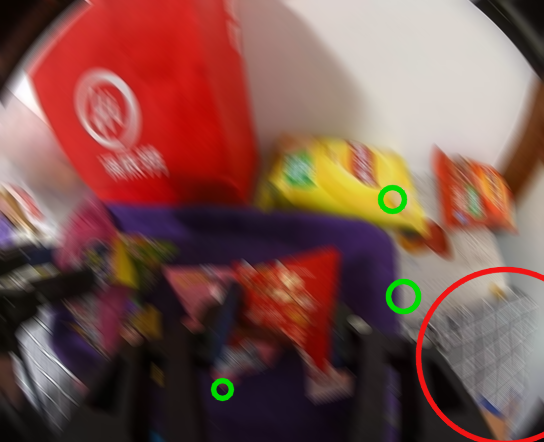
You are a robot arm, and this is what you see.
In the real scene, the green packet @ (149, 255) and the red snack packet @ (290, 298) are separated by 16.0 cm, point to point.
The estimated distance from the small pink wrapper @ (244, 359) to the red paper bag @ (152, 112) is 19.5 cm.
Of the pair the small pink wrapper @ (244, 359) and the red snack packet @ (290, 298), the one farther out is the small pink wrapper.
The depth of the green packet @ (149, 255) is 18.0 cm.
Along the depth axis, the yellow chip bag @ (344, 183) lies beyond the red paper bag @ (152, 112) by 7.6 cm.
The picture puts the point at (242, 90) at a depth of 17.9 cm.
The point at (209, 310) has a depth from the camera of 8.7 cm.
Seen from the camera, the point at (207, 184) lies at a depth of 18.3 cm.
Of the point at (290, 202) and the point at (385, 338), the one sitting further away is the point at (290, 202).
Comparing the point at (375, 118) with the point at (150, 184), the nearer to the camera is the point at (150, 184).
